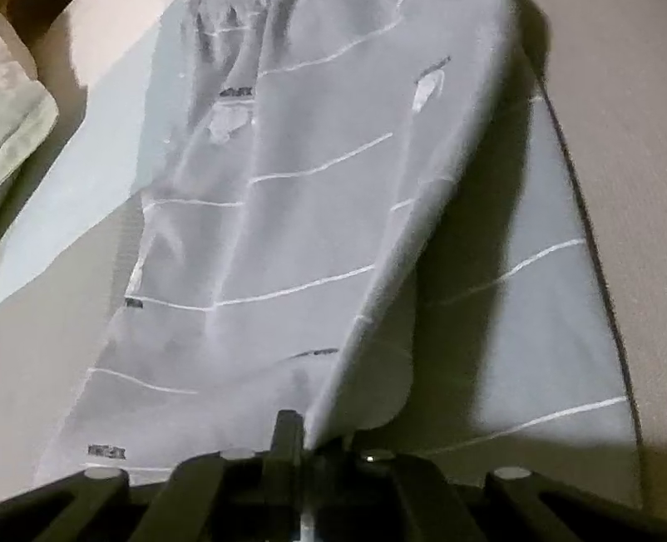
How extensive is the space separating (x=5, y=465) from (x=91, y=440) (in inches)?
7.97

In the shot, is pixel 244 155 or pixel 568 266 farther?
pixel 244 155

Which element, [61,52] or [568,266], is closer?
[568,266]

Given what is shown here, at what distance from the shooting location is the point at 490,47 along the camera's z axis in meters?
0.173

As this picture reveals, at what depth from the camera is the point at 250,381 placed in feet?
0.649

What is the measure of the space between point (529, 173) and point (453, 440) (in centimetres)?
7.7

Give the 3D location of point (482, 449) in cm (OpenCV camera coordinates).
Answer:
(3.8, 4.5, 14.9)

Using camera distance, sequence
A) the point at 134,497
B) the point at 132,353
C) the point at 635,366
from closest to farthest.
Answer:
the point at 134,497, the point at 635,366, the point at 132,353

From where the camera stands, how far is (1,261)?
507mm

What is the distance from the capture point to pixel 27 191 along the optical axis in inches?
20.52

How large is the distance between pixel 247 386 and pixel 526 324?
91 mm

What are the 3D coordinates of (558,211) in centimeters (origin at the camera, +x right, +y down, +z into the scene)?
(6.0, -1.6, 15.9)

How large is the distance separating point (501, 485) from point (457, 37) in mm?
147

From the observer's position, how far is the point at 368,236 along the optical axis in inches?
7.69

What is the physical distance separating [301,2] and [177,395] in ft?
0.584

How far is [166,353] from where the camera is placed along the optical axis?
0.235 metres

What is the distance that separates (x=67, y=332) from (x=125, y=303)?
4.51 inches

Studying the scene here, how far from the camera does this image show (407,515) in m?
0.082

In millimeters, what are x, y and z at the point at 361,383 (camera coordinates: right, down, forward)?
(7, 27, 146)

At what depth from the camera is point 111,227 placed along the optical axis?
352mm

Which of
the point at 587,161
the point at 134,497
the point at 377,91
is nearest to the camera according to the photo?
the point at 134,497

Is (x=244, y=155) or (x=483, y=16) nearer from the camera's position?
(x=483, y=16)

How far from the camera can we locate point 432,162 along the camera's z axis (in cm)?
16.9
